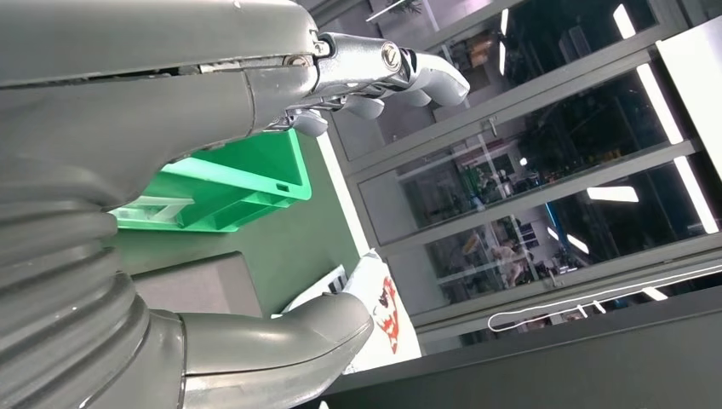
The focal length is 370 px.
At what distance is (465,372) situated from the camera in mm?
269

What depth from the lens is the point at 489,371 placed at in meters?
0.26

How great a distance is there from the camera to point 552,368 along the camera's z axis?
247 mm

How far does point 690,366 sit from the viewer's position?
220mm

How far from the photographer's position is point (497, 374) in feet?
0.85

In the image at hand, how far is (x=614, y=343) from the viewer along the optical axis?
23.3 cm

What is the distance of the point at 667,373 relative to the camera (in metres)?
0.22
